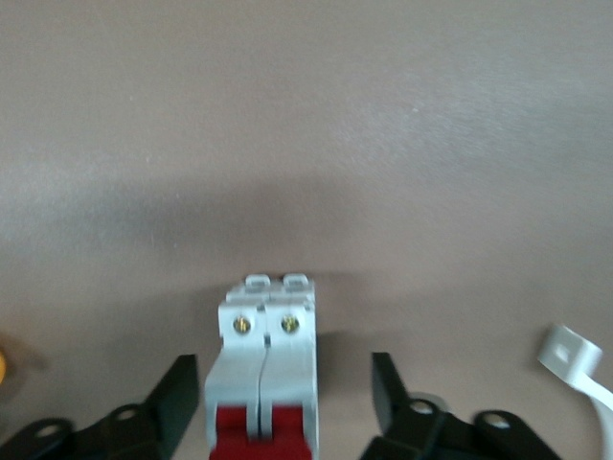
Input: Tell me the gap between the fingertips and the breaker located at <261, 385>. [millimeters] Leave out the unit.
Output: 49
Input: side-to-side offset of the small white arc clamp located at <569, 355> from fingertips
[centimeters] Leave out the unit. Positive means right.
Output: 12.8
